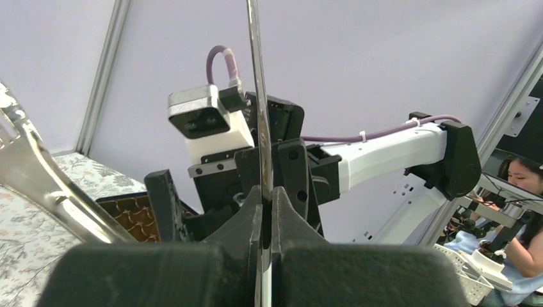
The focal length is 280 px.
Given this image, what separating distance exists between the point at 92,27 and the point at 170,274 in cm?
88.0

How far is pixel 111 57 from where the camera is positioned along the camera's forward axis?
30.55 inches

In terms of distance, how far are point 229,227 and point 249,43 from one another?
72.7 centimetres

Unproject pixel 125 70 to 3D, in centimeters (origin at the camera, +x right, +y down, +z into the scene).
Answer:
(-42.8, -25.1, 79.1)

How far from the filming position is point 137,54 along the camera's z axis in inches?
30.66

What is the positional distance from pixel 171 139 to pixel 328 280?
0.840 meters

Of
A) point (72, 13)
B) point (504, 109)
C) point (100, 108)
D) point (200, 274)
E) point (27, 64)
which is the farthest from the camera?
point (100, 108)

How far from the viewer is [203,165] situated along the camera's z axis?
24.6 centimetres

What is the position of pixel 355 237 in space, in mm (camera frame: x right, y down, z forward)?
(237, 235, 796)

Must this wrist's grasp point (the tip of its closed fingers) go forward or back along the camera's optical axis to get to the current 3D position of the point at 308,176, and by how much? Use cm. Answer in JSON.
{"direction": "forward", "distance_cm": 7.1}

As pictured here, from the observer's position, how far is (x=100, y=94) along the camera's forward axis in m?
0.799

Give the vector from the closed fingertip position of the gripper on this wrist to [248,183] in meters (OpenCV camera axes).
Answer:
(-0.019, 0.005, 0.086)

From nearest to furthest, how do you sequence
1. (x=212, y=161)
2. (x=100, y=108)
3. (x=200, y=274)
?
(x=200, y=274)
(x=212, y=161)
(x=100, y=108)

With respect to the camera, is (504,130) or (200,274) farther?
(504,130)

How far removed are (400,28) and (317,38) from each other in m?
0.205

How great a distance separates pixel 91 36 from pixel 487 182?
1.189 m

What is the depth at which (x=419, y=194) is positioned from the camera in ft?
1.428

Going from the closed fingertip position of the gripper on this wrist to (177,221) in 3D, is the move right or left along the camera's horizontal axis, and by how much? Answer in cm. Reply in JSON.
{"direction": "left", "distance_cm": 7.7}

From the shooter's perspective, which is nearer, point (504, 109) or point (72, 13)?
point (72, 13)

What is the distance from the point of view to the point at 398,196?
1.508ft

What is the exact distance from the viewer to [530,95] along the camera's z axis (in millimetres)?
746

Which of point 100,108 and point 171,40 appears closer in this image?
point 171,40

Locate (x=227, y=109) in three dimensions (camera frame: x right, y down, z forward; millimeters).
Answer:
(-37, -39, 225)

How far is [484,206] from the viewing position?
0.838 meters

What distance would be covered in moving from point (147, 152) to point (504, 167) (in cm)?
165.8

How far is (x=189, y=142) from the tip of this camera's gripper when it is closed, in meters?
0.117

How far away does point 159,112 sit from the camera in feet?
2.626
